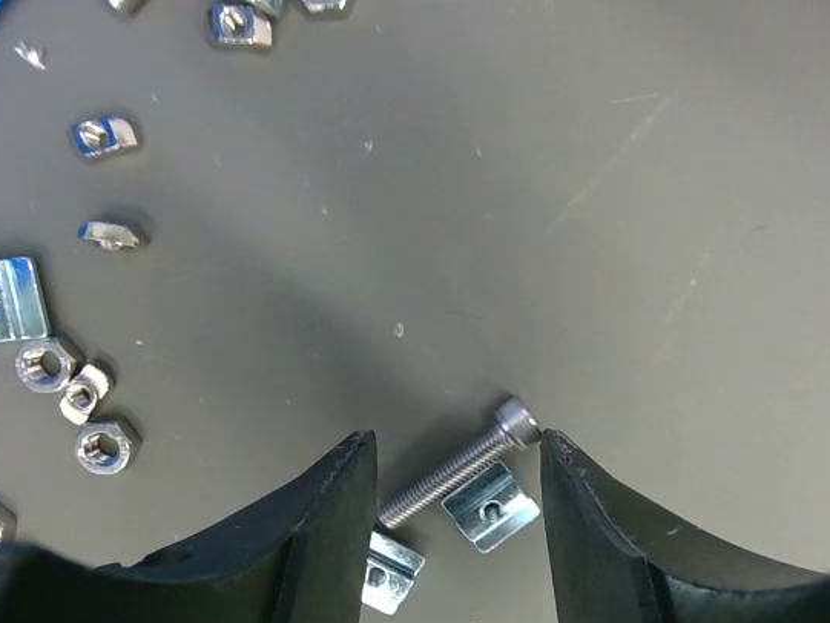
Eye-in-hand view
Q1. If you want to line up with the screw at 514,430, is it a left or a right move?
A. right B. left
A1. A

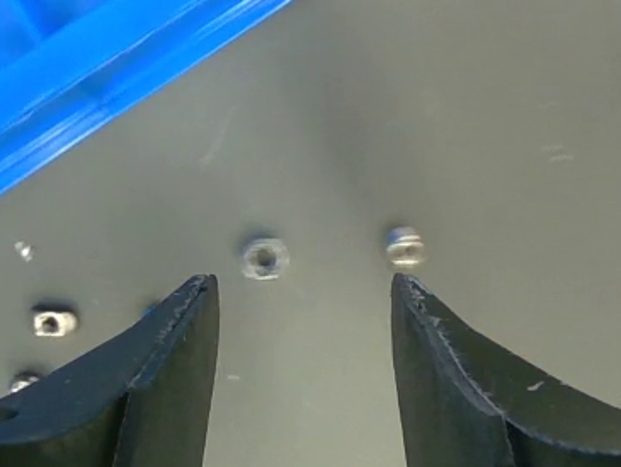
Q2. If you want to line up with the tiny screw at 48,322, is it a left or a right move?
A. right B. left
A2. B

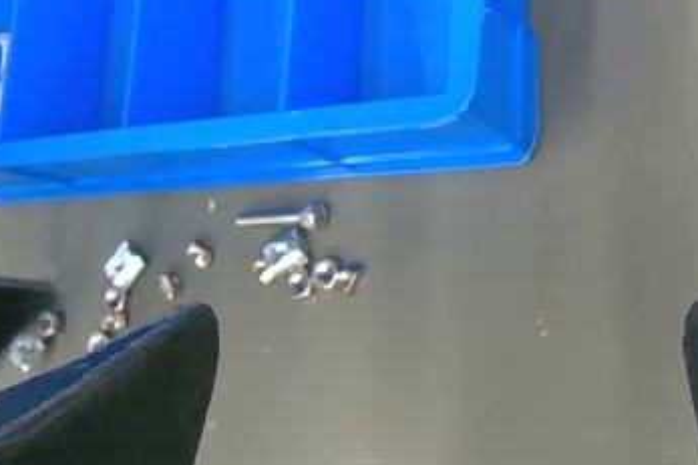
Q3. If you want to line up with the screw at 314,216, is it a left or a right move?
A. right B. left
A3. B

